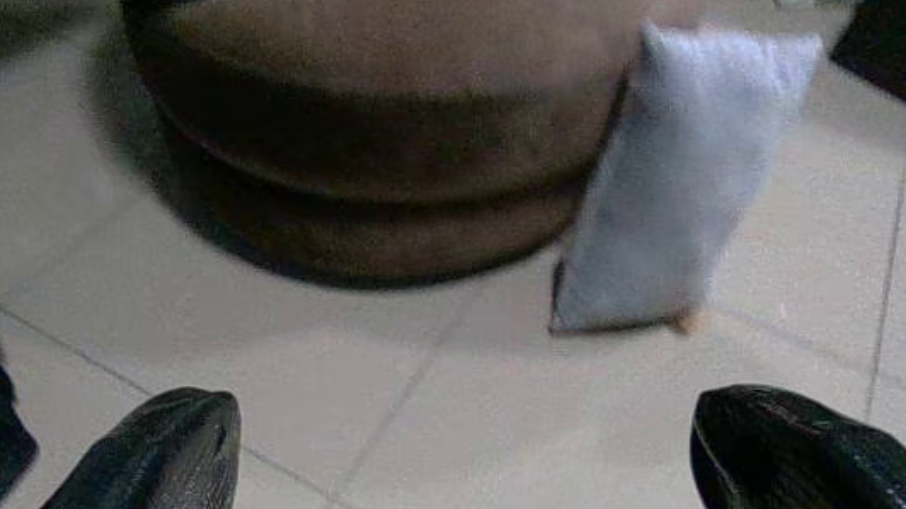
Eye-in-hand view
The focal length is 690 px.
<question>What is the true length of the grey pillow at (676, 179), not its size in pixels? A rough figure will do.</question>
<answer>Around 392 millimeters, longest side.</answer>
<question>What's the minimum gripper opening that fits around the grey pillow at (676, 179)? A rough figure will do.</question>
<answer>191 millimeters</answer>
<question>Compute the depth of the grey pillow at (676, 179) in camera coordinates. A rough figure will do.</question>
<answer>Close to 837 millimeters.</answer>
